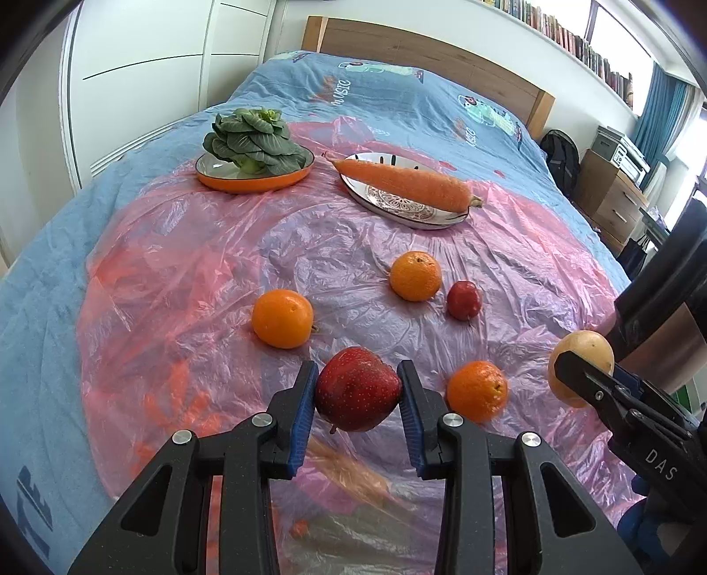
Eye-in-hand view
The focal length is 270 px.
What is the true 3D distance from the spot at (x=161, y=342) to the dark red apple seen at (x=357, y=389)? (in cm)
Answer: 13.2 cm
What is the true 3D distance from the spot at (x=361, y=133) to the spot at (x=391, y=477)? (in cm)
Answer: 52.4 cm
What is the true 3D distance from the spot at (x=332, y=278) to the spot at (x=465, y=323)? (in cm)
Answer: 12.1 cm
